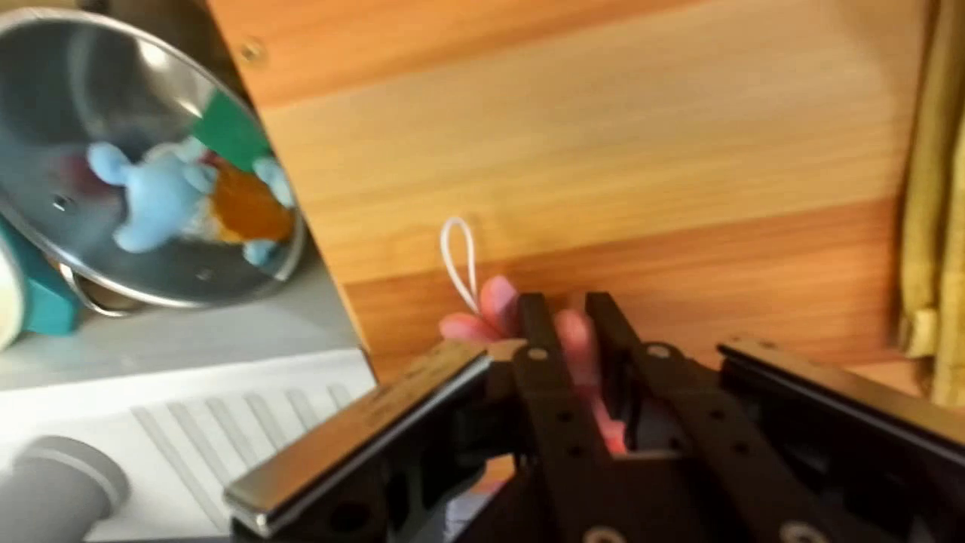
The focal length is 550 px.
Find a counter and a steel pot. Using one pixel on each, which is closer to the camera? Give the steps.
Counter: at (603, 143), depth ≈ 15.3 cm
Steel pot: at (42, 98), depth ≈ 22.7 cm
Depths: 15.3 < 22.7
Closer to the camera: counter
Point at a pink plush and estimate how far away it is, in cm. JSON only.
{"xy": [576, 343], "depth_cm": 15.1}
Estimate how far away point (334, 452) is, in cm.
9.3
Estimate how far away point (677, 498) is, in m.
0.086
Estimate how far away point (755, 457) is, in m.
0.085
